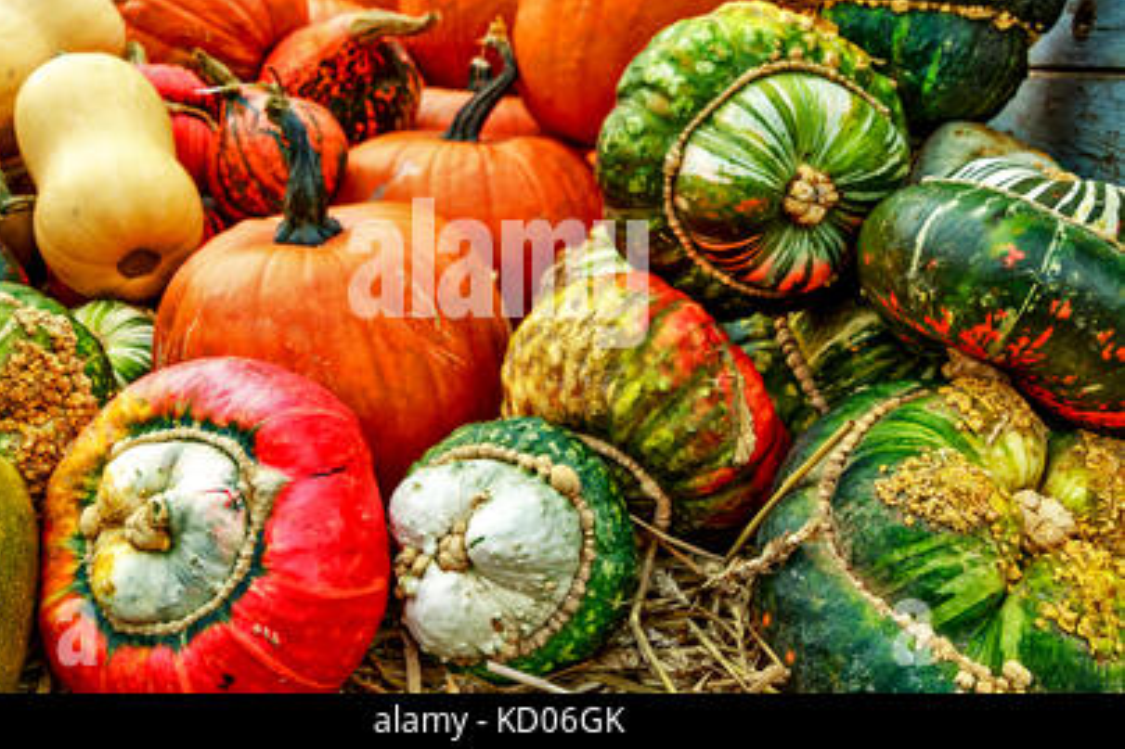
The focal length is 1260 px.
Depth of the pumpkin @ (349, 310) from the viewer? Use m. About 0.872 m
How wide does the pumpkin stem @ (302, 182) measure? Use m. About 0.028 m
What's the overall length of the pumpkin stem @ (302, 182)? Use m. About 0.111 m
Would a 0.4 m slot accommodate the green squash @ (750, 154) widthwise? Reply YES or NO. YES
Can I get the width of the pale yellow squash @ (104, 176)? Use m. About 0.113 m
